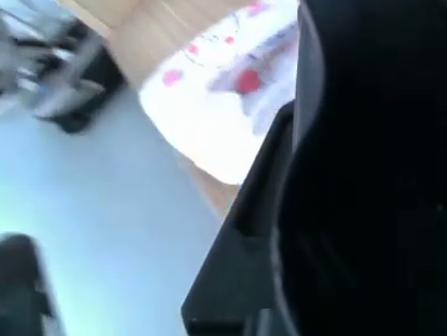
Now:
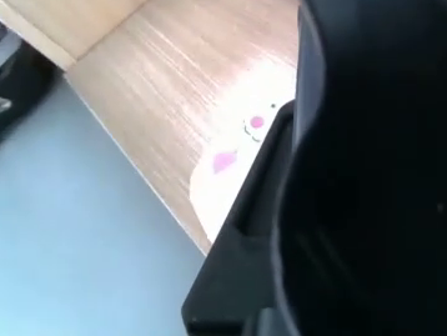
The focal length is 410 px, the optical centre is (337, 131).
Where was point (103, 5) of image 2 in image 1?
out of view
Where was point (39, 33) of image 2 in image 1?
[83, 11]
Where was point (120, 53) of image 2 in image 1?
[140, 23]
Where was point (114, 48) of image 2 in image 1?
[137, 20]
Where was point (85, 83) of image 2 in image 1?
[120, 48]
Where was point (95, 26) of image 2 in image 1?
[123, 5]
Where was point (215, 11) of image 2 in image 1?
out of view
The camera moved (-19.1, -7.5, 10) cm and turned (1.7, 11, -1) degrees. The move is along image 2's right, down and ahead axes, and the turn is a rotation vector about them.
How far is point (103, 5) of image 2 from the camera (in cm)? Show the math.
Match in image 1: out of view, so can't triangulate
Depth by eye ≈ 56.8 cm
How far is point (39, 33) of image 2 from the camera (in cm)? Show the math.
Match in image 1: (83, 11)
Lens distortion: small
Corrected for the turn = (83, 11) rotated by (-1.7, -11, 1) degrees = (-37, 1)
Disparity in x = -37 - 39 = -76 px
Pixels from centre = -37 - 337 = -374 px
Depth = (focal length · move right - pixels from centre · move ahead) / disparity = (410 · (-19.1) - (-374) · 10) / (-76) = (-7831 - (-3740)) / (-76) = -4091 / (-76) = 53.8 cm
